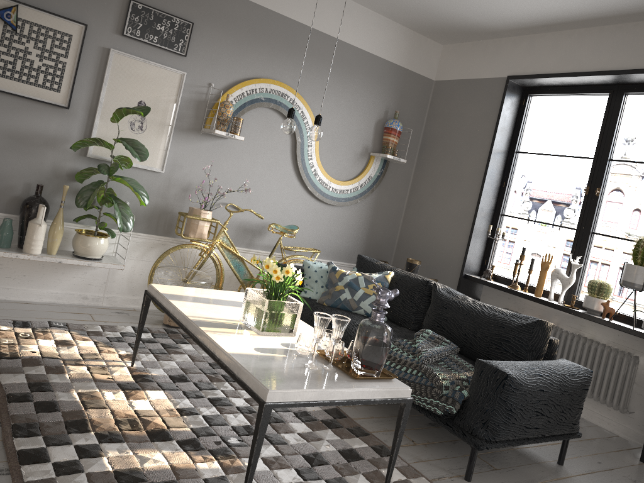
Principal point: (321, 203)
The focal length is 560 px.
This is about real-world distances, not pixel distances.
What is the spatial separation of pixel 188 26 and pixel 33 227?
6.14ft

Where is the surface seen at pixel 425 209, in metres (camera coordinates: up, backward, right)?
(-0.06, -5.59, 1.04)

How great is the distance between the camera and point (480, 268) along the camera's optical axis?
5146mm

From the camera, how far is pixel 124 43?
4.08 meters

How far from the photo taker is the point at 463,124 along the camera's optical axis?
5.38 m

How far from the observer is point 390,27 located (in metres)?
5.40

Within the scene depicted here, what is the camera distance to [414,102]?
225 inches

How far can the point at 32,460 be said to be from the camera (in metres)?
2.06

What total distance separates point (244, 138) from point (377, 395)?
9.64 feet

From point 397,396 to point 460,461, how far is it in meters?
0.96

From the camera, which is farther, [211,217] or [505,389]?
[211,217]

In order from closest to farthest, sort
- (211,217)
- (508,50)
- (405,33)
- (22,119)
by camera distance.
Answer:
(22,119)
(211,217)
(508,50)
(405,33)

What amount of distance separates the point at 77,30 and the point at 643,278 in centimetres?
425

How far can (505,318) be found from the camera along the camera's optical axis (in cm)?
340

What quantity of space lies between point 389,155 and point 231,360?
340 cm

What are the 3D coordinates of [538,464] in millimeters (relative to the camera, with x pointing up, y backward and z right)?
(-1478, -3152, 1227)

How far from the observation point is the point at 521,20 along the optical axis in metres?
4.65

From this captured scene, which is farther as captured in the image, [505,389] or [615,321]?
[615,321]

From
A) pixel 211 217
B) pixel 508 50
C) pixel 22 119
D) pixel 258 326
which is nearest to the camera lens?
pixel 258 326

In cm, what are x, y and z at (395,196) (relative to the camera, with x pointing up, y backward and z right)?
(7, -575, 76)

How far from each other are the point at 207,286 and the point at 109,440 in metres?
1.81

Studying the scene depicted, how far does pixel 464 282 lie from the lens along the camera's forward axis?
5.05 meters

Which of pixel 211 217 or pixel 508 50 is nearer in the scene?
pixel 211 217
